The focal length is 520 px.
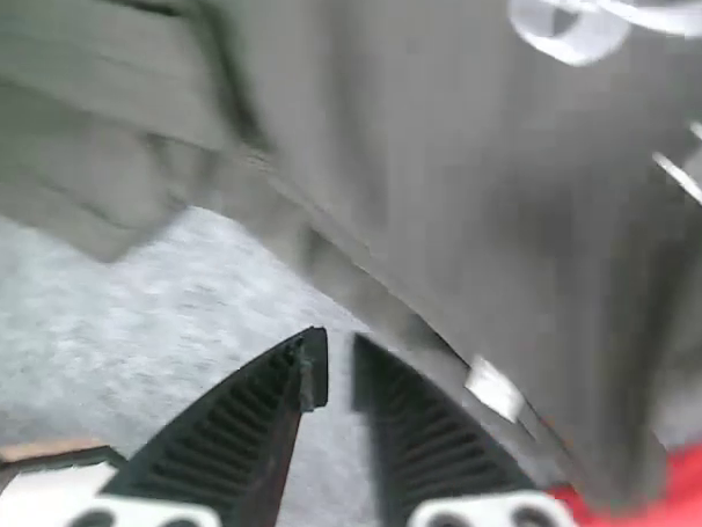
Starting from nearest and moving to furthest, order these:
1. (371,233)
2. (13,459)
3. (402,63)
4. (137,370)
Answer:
(402,63), (371,233), (137,370), (13,459)

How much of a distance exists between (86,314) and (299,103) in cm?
12.5

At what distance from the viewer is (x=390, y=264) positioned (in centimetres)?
20.2

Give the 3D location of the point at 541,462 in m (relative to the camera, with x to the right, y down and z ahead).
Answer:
(0.089, 0.093, 0.244)

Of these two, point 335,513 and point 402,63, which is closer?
point 402,63

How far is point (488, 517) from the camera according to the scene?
0.075 m

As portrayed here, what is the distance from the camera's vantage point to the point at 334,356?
22.3 cm

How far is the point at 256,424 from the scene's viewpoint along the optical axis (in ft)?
0.326

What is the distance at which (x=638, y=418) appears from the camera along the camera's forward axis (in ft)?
0.726

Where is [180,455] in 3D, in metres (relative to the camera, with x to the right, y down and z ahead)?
(-0.029, 0.032, 0.089)

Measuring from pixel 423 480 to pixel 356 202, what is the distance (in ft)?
0.397

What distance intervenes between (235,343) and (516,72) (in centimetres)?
15.0

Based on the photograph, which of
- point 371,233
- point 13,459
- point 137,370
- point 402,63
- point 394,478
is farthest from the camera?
point 13,459

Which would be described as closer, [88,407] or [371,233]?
[371,233]

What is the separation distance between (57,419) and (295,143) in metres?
0.174

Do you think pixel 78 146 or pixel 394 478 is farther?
pixel 78 146

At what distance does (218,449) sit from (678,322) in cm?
19.1

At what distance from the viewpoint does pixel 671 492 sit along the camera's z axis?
22.8 cm

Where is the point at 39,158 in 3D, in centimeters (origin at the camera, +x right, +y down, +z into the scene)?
(-11.1, -3.8, 19.0)

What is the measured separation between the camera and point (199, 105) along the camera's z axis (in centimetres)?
17.9

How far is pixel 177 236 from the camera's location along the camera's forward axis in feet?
0.658

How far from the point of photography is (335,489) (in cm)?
25.7

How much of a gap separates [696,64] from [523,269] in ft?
0.284
